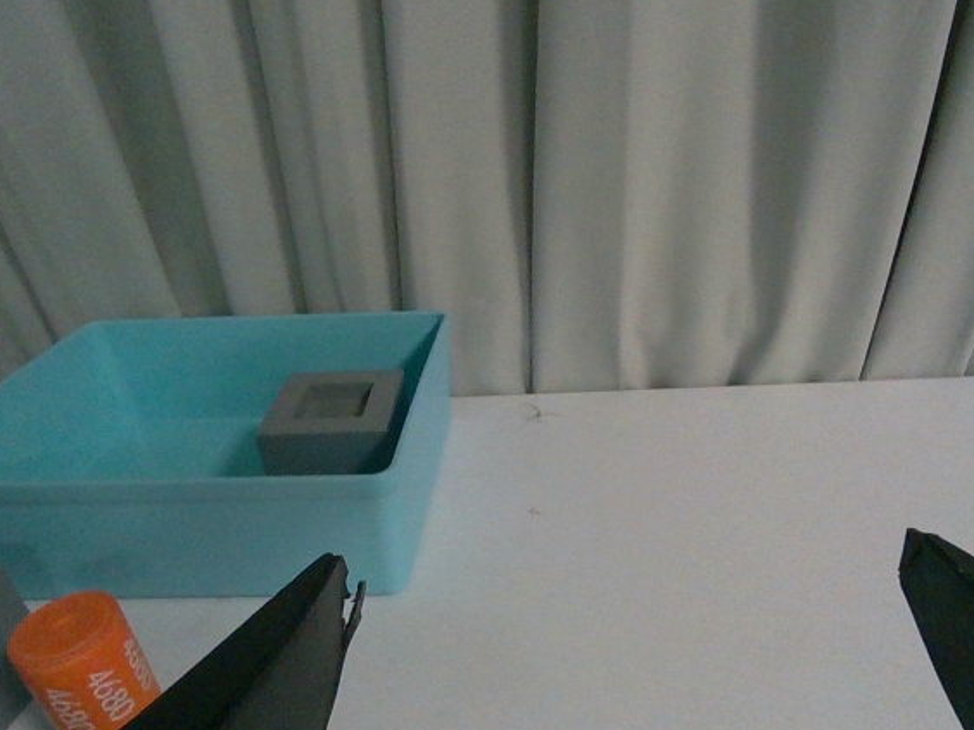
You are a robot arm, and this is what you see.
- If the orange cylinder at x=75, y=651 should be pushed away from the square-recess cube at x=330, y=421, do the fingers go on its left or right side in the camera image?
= right
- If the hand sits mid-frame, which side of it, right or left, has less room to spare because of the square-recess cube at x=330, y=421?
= left
